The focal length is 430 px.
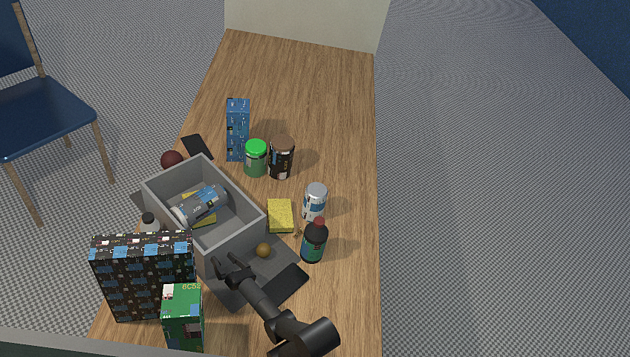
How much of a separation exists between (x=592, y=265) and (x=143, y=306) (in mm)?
2353

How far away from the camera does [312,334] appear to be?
0.689m

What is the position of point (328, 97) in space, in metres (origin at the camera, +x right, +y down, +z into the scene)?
(0.056, -0.334, 1.748)

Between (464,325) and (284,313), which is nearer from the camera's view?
(284,313)

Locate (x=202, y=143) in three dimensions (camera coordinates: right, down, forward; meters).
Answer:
(-0.383, -0.118, 1.448)

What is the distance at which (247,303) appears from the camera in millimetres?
1096

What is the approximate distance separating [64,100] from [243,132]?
1.113 m

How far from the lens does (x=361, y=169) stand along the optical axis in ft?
4.890

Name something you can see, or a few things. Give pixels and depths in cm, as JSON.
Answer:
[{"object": "can", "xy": [313, 201], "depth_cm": 122.1}, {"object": "ball", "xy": [171, 158], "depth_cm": 130.6}, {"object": "box", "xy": [140, 269], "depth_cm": 86.6}, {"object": "phone", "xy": [195, 146], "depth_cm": 143.6}]

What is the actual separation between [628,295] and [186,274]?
2.360 metres

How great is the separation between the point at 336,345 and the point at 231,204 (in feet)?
2.154

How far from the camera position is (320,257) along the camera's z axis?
119.9 centimetres

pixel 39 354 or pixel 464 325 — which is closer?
pixel 39 354

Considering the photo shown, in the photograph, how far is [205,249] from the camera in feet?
3.874

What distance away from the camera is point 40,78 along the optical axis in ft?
6.600

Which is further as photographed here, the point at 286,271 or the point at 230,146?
the point at 230,146

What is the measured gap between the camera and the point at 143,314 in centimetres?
101.0

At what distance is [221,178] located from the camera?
4.036 ft
